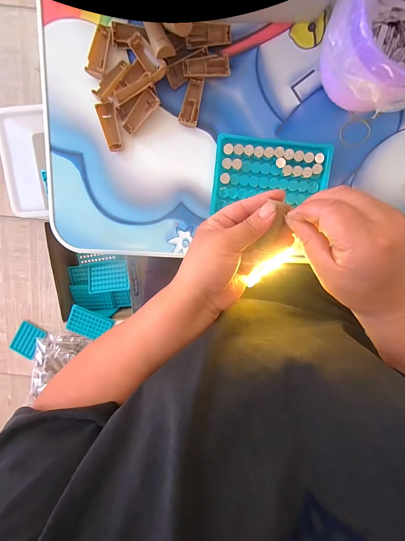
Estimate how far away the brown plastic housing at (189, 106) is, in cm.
27.6
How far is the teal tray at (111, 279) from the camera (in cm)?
79.5
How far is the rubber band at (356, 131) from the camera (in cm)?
27.9
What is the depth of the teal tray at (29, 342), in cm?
90.6
